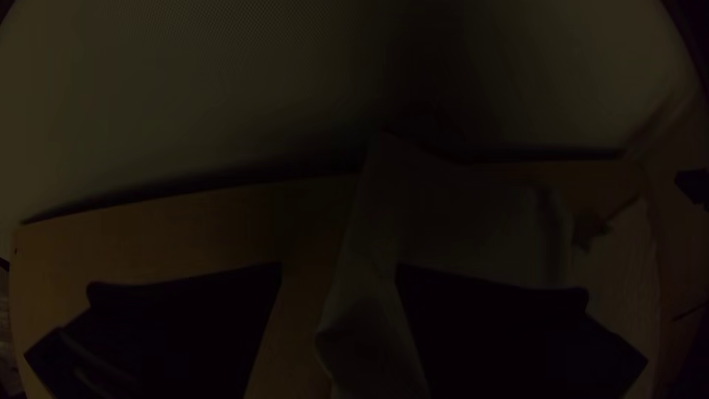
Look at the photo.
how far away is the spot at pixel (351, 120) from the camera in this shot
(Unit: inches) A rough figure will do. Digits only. 6
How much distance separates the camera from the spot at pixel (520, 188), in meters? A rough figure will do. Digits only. 0.16
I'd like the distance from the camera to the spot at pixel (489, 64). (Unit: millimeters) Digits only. 114
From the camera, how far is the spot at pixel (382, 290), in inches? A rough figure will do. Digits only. 4
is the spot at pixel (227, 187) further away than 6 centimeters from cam Yes
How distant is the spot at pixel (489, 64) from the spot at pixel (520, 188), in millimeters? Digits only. 99
